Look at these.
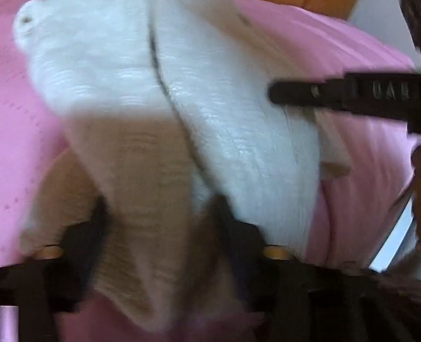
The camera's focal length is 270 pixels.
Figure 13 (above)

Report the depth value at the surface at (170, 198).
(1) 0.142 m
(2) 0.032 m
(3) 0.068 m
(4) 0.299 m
1
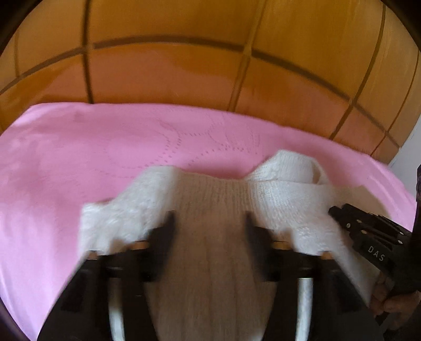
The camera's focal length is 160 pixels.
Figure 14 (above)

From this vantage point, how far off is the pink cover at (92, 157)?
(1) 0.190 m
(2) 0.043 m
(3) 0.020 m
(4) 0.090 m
1
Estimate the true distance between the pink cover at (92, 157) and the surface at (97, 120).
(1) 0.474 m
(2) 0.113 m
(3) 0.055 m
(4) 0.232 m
2
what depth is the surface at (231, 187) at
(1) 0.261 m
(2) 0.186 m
2
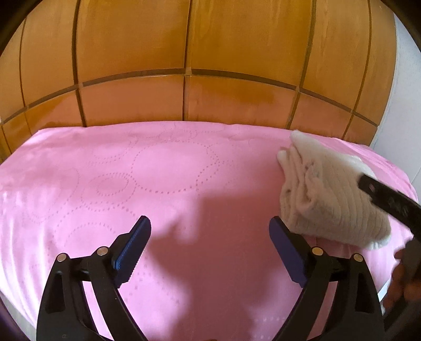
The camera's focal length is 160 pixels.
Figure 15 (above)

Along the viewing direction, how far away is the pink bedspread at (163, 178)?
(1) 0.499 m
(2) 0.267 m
2
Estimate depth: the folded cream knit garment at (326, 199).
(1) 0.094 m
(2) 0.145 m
2
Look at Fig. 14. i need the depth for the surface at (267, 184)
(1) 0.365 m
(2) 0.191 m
2
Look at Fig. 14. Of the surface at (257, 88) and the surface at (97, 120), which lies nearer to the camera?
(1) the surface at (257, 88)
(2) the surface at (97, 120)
2
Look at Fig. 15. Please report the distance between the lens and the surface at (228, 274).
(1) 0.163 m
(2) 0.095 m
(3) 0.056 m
1
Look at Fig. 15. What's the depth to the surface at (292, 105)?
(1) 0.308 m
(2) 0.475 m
2
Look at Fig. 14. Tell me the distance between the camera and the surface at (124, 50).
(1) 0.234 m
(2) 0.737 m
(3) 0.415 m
1
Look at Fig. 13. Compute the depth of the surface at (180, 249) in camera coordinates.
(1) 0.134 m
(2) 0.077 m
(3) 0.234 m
1
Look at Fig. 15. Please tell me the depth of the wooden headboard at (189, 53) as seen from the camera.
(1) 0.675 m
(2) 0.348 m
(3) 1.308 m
2
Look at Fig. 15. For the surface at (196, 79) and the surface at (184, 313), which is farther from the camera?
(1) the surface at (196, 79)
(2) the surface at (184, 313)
1
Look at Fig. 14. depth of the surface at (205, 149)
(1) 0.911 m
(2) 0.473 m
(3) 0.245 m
3
